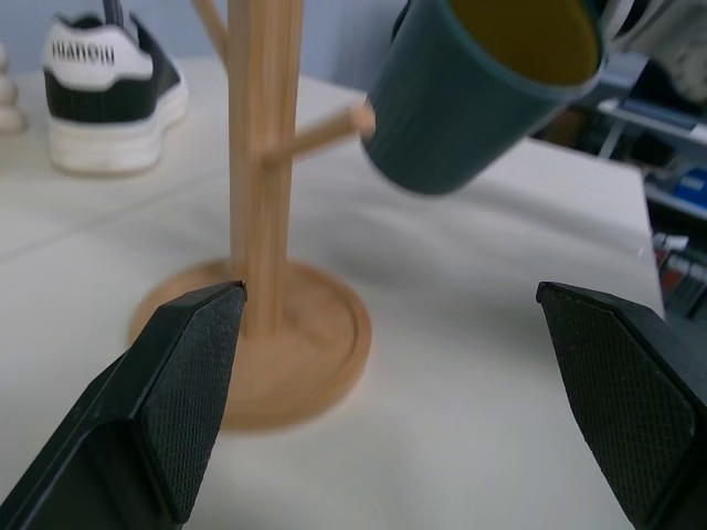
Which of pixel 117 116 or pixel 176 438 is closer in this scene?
pixel 176 438

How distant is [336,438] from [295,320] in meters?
0.065

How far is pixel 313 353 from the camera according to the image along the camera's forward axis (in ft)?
0.717

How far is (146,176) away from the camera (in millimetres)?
397

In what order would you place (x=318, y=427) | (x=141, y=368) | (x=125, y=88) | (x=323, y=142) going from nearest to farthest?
(x=141, y=368)
(x=323, y=142)
(x=318, y=427)
(x=125, y=88)

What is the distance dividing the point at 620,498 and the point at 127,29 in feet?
1.540

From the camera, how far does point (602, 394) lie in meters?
0.077

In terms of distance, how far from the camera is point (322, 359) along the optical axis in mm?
218

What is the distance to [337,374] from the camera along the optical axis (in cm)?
21.4

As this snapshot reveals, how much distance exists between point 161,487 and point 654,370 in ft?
0.244

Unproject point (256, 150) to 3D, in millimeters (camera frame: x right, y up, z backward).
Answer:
(-38, 46, -171)

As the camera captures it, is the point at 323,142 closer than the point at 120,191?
Yes

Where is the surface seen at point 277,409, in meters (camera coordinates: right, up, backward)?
(-0.033, -0.063, -0.192)

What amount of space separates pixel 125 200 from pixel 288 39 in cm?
25.3

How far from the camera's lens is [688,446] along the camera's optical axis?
0.187 feet

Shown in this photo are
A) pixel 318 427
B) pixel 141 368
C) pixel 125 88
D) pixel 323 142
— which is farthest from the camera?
pixel 125 88

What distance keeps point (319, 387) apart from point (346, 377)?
0.051 feet

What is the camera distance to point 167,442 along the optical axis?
0.063m

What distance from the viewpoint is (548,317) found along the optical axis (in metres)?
0.097

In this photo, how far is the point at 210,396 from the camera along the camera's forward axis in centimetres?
7.8

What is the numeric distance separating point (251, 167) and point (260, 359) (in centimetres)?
9.2

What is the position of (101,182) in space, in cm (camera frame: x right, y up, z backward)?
(-21.9, 7.3, -37.5)

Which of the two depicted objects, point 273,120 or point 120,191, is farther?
point 120,191
